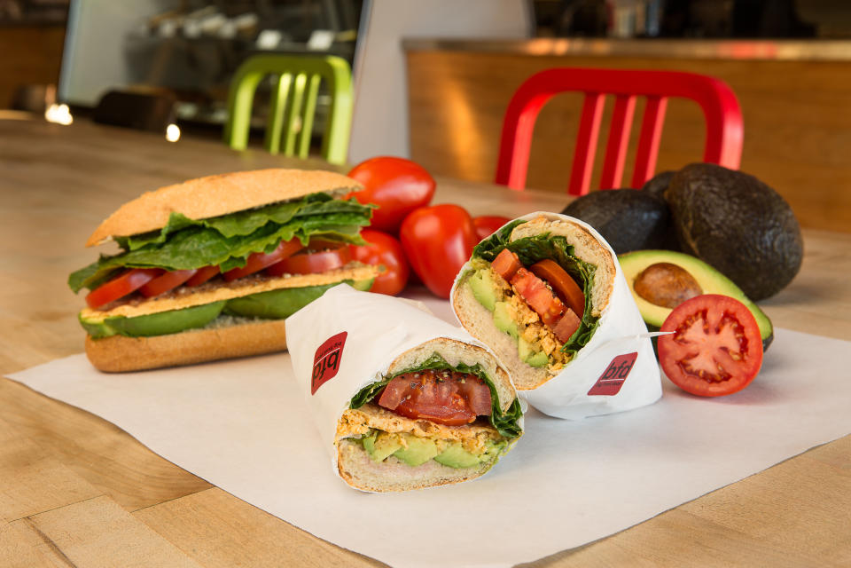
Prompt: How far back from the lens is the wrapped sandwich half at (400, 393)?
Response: Depth: 26.2 inches.

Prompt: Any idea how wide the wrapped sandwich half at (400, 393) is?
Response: Roughly 3.6 inches.

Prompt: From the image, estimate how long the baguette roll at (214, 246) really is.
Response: around 7.3 inches

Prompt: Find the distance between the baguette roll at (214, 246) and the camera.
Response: About 32.5 inches from the camera.

